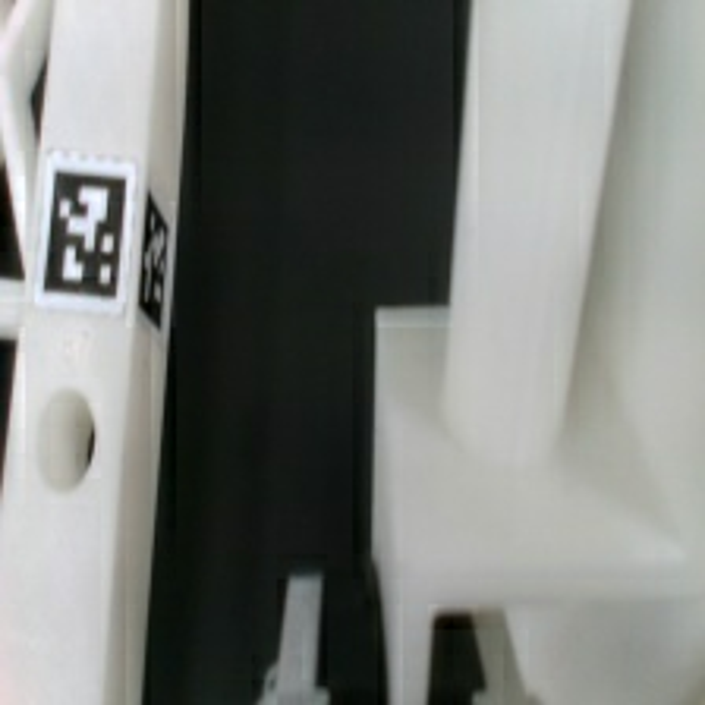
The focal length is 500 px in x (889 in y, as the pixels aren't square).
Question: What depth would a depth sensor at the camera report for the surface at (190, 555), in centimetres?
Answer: 15.7 centimeters.

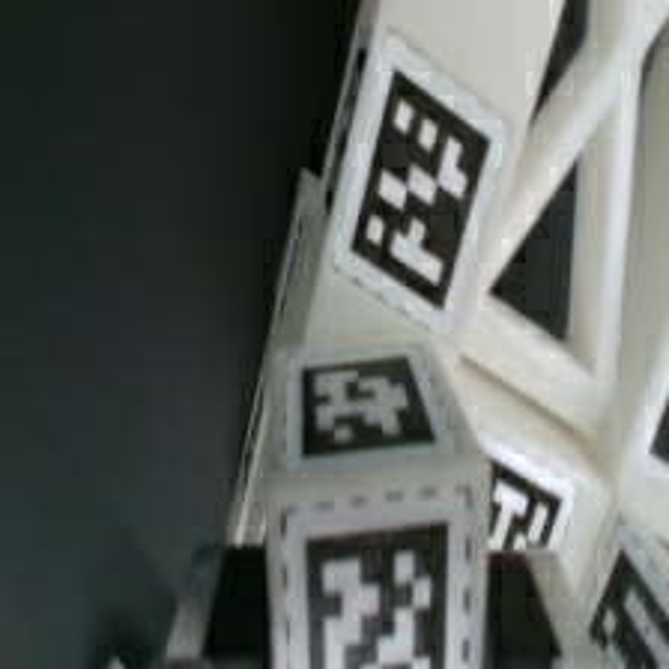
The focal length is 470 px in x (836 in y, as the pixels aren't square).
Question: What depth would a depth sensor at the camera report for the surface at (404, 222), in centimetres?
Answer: 10.6 centimeters.

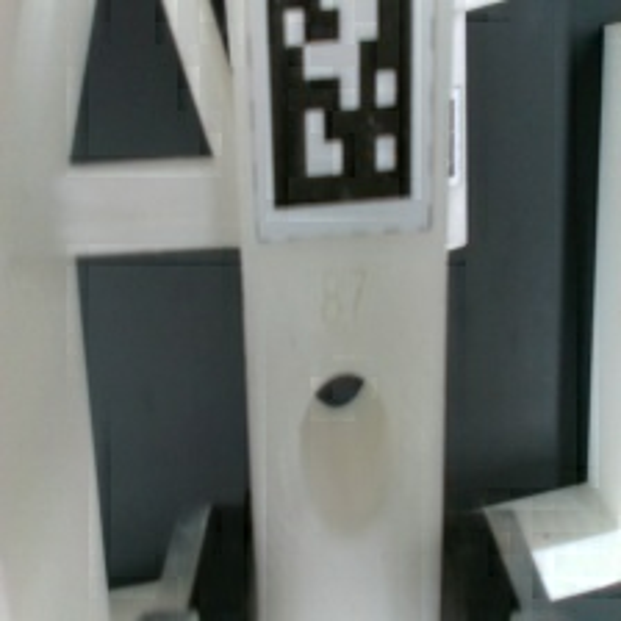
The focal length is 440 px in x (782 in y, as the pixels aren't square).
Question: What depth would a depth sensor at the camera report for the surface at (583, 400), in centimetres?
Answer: 26.2 centimeters.

